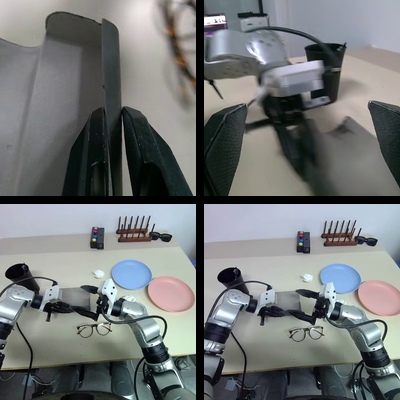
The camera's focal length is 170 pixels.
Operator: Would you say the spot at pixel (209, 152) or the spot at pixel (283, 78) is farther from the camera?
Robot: The spot at pixel (283, 78).
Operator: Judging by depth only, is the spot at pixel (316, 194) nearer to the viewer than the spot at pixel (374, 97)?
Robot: Yes.
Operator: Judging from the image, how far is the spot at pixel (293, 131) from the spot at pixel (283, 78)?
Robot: ~74 millimeters.
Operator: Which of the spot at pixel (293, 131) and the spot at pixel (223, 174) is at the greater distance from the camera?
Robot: The spot at pixel (293, 131).
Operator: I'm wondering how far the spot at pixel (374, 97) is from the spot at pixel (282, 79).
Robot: ~277 millimeters.
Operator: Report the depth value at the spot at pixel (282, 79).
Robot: ~177 millimeters.
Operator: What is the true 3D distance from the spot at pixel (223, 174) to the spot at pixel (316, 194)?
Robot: ~150 millimeters.
